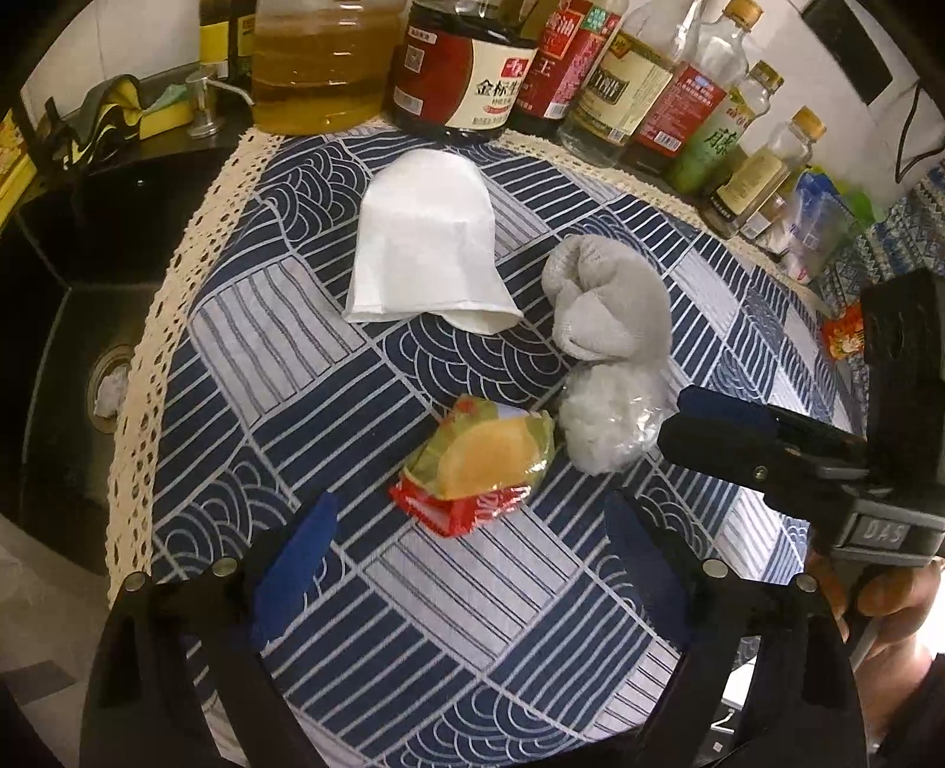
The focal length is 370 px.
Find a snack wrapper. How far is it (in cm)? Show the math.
Location: (487, 454)
Edge pixels: (426, 525), (525, 410)
Size in pixels = sqrt((525 - 426)**2 + (525 - 410)**2) = 152 px
Physical size ~ 6.3 cm
Distance from the camera = focal length * physical size / size in pixels = 370 * 6.3 / 152 = 15.3 cm
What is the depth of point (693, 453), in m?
0.109
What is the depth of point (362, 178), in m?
0.201
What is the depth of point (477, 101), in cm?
19.9
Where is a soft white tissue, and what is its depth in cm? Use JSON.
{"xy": [424, 254], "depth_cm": 15.0}
